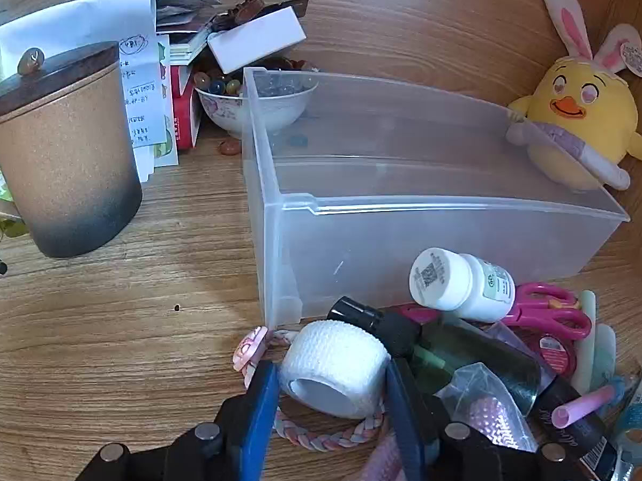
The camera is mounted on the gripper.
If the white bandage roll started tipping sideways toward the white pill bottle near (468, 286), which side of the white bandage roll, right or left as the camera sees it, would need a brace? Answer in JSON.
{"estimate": "right"}
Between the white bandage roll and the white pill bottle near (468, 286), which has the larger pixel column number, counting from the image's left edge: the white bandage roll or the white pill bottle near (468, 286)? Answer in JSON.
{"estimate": "the white pill bottle"}
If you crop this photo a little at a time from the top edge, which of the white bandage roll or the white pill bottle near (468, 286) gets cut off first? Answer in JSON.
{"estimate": "the white pill bottle"}
